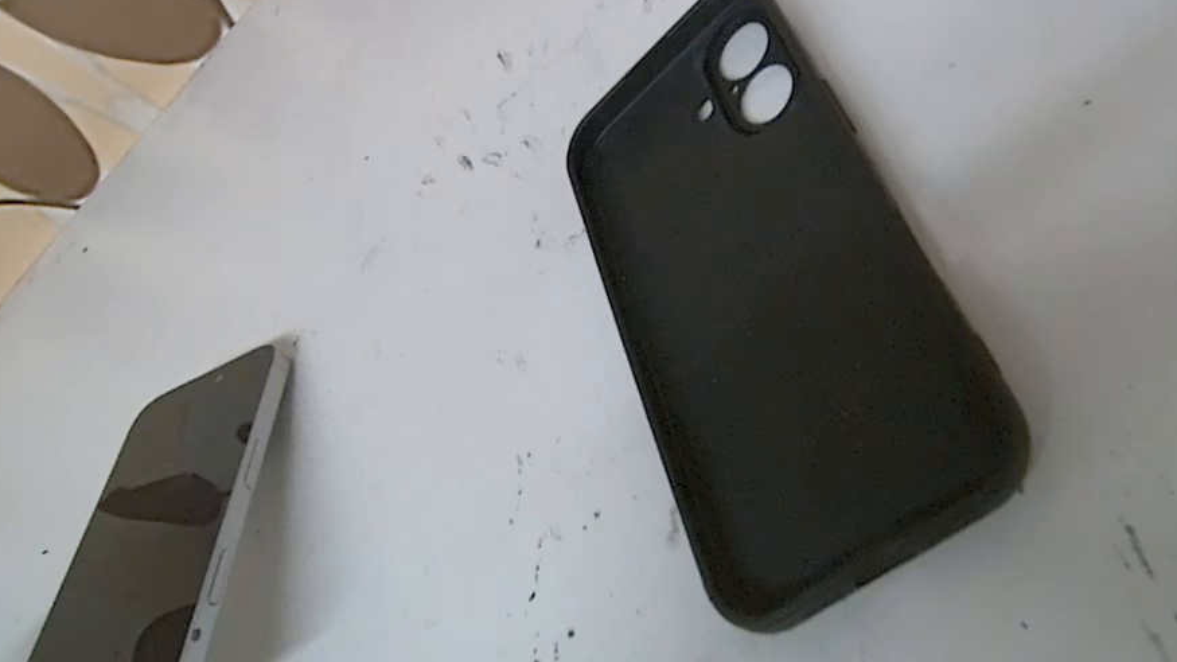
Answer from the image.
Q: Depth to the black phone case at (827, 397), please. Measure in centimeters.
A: 19.6cm
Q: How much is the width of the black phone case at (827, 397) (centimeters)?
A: 7.5cm
